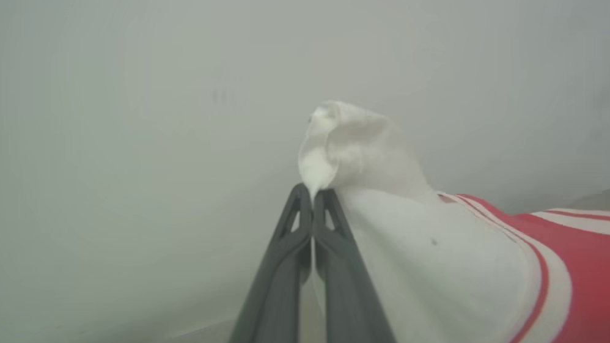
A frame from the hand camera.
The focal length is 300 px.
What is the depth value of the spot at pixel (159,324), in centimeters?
56.2 cm.
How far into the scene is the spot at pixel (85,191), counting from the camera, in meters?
0.442 m.
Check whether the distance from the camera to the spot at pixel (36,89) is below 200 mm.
No.
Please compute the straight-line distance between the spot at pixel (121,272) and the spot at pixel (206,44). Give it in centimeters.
39.9 cm.
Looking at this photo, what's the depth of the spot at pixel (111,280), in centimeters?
51.8 cm.
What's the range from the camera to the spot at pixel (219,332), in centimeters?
38.9 cm.
